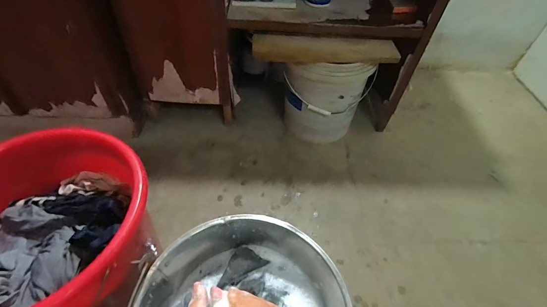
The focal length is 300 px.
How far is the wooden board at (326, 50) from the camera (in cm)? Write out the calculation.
Edge pixels: (252, 47), (400, 54)
True span ~ 40.0 cm
Apparent span = sqrt((400 - 252)**2 + (54 - 47)**2) = 148 px
Distance = focal length * true span / apparent span = 300 * 40.0 / 148 = 81.1 cm
